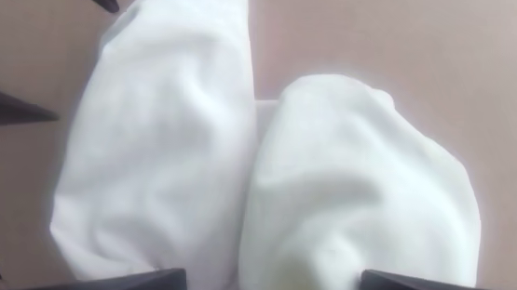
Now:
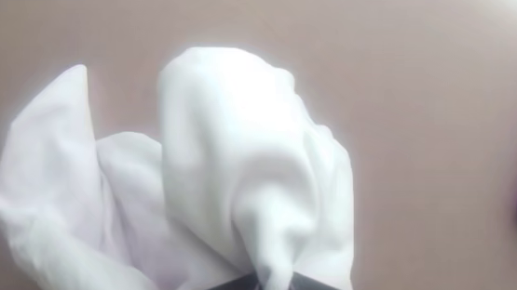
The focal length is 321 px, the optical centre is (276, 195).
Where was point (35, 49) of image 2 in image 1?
out of view
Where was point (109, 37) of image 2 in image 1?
out of view
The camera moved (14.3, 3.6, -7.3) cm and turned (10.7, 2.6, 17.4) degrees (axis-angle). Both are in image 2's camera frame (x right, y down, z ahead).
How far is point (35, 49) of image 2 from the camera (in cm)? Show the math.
In image 1: out of view, so can't triangulate
Depth by eye ~ 28.7 cm
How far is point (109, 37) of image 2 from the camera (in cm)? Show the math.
In image 1: out of view, so can't triangulate
Depth by eye ~ 27.3 cm
